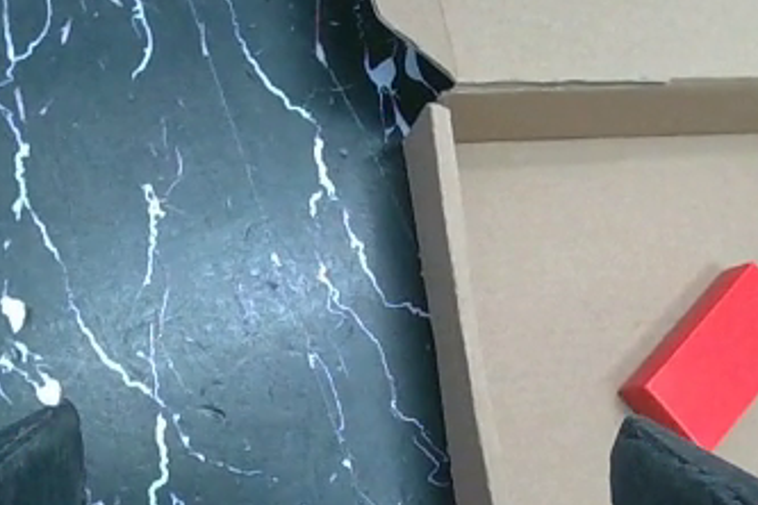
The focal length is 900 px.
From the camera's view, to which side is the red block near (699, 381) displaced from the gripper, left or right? right
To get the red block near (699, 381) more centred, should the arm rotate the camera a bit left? no
